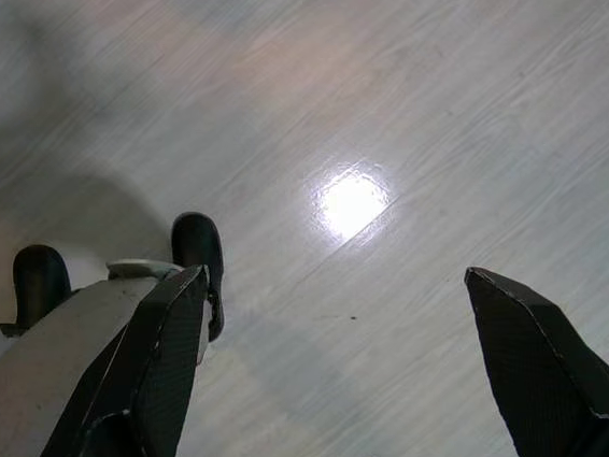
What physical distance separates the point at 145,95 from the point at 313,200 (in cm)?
26.4

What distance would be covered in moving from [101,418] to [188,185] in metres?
0.550

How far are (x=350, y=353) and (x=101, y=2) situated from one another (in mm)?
578

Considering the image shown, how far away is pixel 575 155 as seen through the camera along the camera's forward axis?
0.656 m

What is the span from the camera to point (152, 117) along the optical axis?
1.889 ft

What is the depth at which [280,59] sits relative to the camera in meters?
0.587

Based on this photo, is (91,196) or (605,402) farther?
(91,196)

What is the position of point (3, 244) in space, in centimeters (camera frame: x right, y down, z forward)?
(-39.4, 2.1, 57.1)

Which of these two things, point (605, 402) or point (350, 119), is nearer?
point (605, 402)

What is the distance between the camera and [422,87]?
0.616 meters

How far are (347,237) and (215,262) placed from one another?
18.9 centimetres

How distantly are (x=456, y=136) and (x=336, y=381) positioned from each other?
39.7cm

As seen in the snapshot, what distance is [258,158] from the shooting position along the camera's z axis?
1.978ft

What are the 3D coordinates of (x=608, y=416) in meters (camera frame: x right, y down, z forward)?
(0.045, 0.028, 0.066)

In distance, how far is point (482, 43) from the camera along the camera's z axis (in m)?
0.620

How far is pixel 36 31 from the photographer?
545 mm

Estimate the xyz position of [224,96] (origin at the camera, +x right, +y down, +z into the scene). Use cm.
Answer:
(-10.8, -17.7, 58.5)

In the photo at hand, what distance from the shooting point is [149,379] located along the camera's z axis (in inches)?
2.89

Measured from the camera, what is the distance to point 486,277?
10.3 cm

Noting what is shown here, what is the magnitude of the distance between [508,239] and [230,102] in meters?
0.450

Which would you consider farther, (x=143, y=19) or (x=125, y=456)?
(x=143, y=19)
